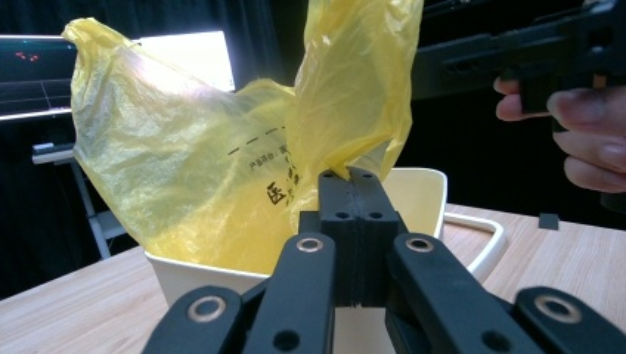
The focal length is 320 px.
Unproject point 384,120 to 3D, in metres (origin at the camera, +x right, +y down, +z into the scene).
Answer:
(0.027, -0.022, 0.121)

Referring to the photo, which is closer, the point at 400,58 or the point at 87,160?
the point at 400,58

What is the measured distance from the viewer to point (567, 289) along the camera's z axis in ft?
0.982

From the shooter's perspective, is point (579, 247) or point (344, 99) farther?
point (579, 247)

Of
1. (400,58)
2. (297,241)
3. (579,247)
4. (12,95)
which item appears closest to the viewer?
(297,241)

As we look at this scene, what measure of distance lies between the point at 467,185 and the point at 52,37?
1.895 metres

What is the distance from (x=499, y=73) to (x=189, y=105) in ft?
0.568

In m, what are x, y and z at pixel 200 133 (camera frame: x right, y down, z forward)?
(-0.070, -0.028, 0.198)

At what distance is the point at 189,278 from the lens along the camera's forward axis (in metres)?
0.160

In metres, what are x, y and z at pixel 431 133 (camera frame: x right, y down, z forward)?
(0.475, -0.179, 1.287)

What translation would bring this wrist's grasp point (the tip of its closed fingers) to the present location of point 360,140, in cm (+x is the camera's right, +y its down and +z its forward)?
(0.9, -2.2, 1.1)

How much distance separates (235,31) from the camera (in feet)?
7.464

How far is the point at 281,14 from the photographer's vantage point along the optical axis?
1499 mm

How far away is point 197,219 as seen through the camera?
0.185 meters

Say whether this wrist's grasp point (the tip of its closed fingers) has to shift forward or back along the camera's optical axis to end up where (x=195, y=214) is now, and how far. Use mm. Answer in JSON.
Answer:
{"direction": "forward", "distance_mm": 72}

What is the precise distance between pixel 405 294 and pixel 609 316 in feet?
1.023

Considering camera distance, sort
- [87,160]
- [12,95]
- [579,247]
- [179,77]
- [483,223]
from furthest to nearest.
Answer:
[12,95]
[483,223]
[579,247]
[179,77]
[87,160]

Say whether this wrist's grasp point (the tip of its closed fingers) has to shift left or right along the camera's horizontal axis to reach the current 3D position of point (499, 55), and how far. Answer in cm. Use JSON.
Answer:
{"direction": "right", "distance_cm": 7.6}

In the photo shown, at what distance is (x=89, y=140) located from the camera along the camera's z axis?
18.2 centimetres

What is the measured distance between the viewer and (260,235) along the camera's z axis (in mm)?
187

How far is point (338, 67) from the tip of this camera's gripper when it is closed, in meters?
0.048

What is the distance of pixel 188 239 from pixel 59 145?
1695 mm

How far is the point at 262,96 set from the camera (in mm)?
215

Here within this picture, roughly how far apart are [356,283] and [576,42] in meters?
0.131

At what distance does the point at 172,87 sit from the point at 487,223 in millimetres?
401

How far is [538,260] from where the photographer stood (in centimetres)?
34.7

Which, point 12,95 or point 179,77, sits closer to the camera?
point 179,77
